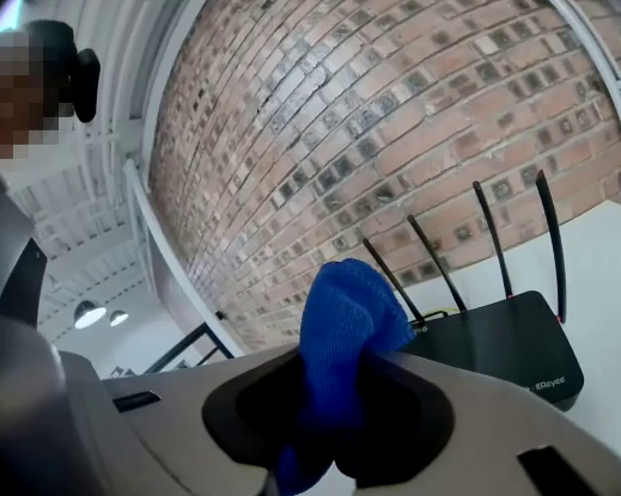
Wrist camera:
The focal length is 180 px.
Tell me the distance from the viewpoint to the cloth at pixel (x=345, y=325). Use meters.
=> 0.090 meters
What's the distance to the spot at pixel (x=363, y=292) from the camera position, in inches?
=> 3.9 inches
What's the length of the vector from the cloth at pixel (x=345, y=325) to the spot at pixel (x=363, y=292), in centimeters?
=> 2.2 centimeters
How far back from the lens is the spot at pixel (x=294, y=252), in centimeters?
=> 74.1 centimeters
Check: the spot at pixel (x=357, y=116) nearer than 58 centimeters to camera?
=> yes
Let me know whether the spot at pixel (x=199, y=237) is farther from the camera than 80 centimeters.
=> yes
